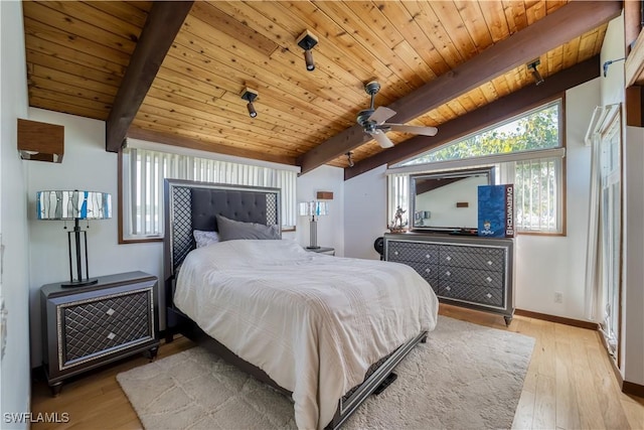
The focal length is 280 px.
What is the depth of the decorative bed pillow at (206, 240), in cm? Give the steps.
Edge pixels: (194, 238), (219, 238)
True size ≈ 28.9 cm
Apparent size = 219 - 194 = 25 px
Depth = focal length * true size / apparent size = 280 * 28.9 / 25 = 323.7 cm
